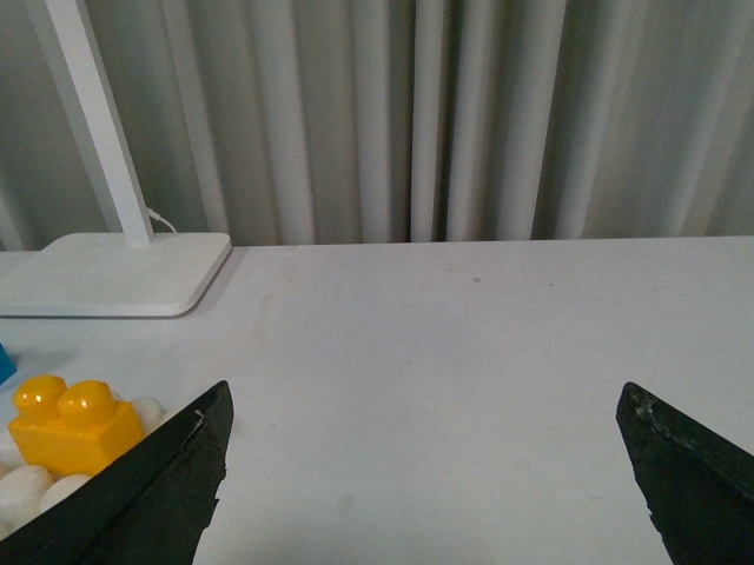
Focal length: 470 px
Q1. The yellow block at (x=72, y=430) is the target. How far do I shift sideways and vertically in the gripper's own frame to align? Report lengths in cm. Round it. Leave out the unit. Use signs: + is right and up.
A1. -17, -12

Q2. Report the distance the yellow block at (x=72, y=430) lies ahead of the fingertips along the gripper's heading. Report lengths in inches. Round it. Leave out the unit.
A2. 4

